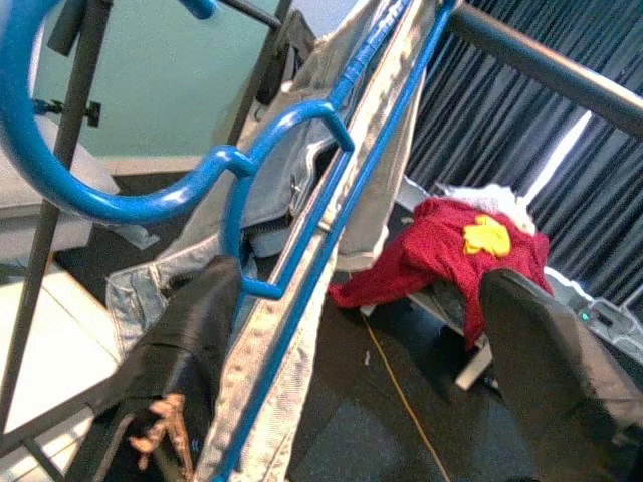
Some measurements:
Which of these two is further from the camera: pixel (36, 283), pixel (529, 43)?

pixel (36, 283)

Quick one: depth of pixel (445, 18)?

approximately 247 mm

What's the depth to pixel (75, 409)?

approximately 724 mm

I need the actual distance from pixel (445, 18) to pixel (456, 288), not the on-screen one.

approximately 1249 mm

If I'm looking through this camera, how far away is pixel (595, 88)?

approximately 245 mm

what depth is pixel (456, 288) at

approximately 1394 mm

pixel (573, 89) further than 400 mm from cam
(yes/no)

no

